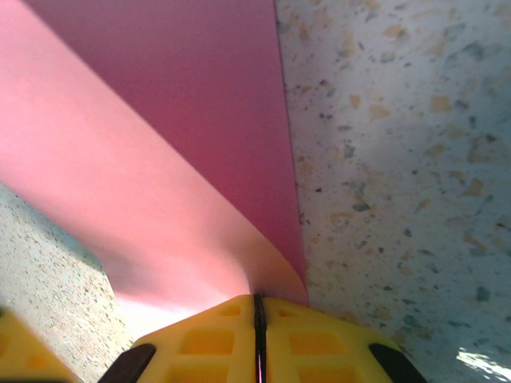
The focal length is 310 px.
Give me the side offset to the pink sheet seen at x=178, y=250, measured from the fingertips. Report lengths in millimetres. Roughly is fine.
27 left
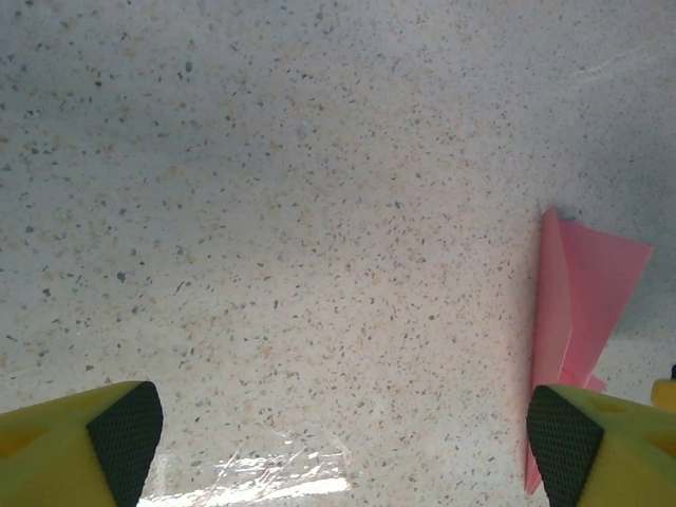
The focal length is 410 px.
Give me the side offset to the pink paper seen at x=589, y=269, measured from the fingertips. Report lengths in millimetres. Roughly is fine.
187 right
